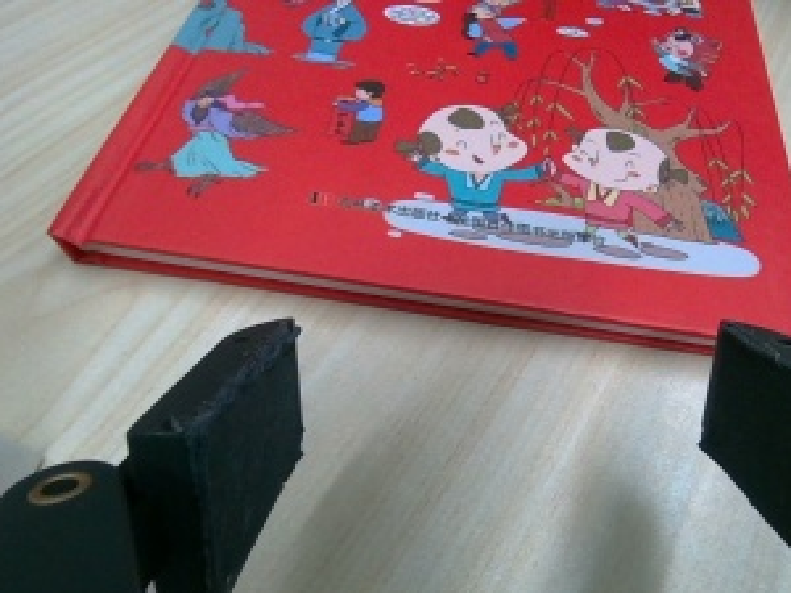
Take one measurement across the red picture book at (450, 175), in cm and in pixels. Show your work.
Actual size ≈ 17.8 cm
Opposite edges: (85, 175), (789, 175)
Size in pixels = 789 - 85 = 704 px
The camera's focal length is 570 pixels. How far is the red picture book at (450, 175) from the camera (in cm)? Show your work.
Depth = focal length * actual size / size in pixels = 570 * 17.8 / 704 = 14.4 cm
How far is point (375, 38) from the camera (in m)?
0.169
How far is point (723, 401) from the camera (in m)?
0.087
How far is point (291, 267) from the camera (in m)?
0.126
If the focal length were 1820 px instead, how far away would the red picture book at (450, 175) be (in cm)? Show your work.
Depth = focal length * actual size / size in pixels = 1820 * 17.8 / 704 = 46.0 cm
